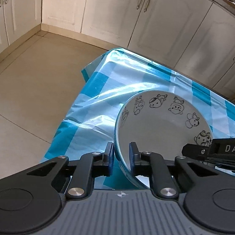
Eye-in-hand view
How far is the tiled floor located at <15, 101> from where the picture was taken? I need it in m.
about 0.780 m
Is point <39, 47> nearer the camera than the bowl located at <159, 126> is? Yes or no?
no
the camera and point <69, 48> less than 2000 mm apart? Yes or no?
yes
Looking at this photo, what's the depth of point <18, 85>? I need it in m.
about 0.838 m
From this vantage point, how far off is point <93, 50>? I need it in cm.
about 112.7 cm
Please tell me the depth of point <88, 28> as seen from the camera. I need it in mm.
about 1002 mm
